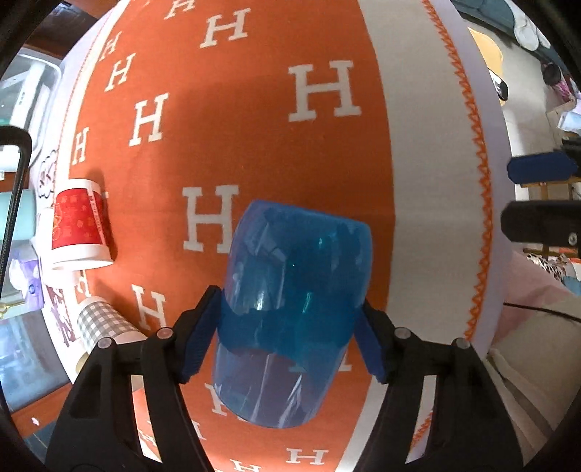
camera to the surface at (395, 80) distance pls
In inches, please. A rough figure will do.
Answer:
4 in
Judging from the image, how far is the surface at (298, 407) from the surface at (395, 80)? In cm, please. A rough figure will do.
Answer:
20 cm
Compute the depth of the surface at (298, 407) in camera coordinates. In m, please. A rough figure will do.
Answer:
0.08 m
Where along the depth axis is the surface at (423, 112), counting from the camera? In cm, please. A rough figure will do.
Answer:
11 cm
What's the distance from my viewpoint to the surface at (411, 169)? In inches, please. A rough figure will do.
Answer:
5 in
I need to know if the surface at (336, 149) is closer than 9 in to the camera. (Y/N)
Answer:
Y
